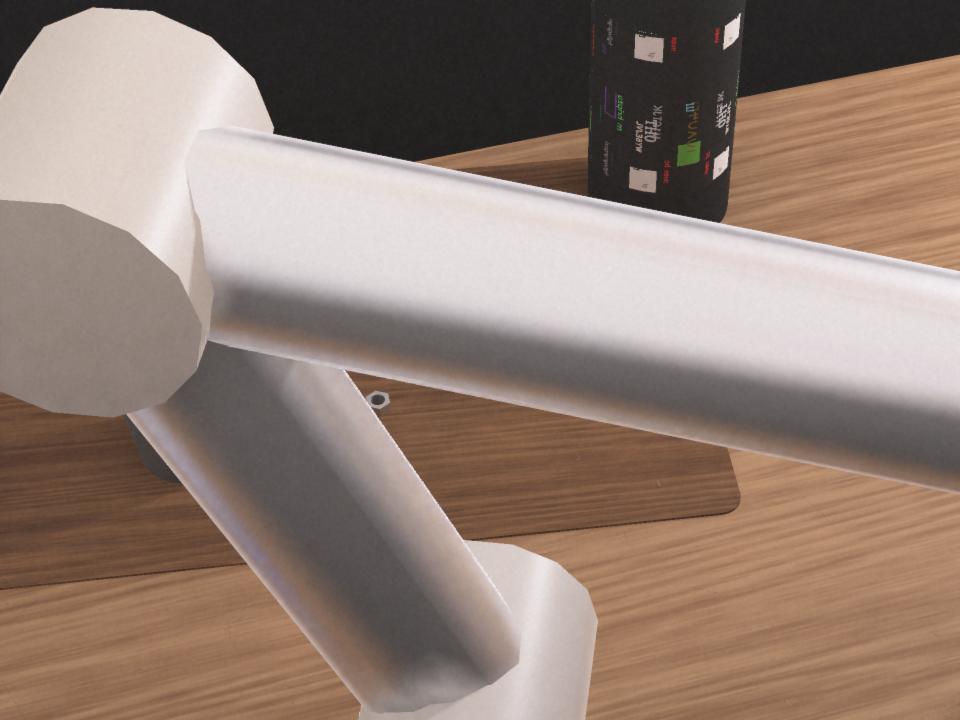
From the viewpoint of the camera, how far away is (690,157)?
1.139 meters

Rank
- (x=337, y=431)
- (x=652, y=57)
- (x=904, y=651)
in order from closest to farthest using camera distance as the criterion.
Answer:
1. (x=337, y=431)
2. (x=904, y=651)
3. (x=652, y=57)

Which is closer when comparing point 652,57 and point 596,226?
point 596,226

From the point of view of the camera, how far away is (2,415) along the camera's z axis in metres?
1.094

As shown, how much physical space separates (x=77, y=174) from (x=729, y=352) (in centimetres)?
19.4

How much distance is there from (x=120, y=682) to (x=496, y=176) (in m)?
0.433

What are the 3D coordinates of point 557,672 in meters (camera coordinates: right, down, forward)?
(0.029, 0.118, 0.733)

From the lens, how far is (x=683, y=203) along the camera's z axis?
116.3cm

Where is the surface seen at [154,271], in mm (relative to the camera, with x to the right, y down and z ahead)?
(-92, -25, 551)

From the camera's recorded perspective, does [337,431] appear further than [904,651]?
No

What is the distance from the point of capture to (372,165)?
582 mm

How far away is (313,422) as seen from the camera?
2.074 feet

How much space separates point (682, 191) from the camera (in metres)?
1.156

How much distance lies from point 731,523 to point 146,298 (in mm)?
531

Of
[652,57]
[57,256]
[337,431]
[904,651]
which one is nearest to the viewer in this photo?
[57,256]

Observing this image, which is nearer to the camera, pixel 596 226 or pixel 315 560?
pixel 596 226

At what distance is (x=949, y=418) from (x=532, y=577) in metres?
0.231

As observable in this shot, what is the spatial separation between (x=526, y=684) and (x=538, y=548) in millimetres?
300

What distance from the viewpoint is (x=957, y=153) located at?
1244 mm

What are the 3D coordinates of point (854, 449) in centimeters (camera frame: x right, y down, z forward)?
(11.1, 2.7, 57.6)

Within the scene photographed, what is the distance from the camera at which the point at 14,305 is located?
0.569m

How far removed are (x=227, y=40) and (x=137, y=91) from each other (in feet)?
2.992

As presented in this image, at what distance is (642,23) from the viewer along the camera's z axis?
107.5cm
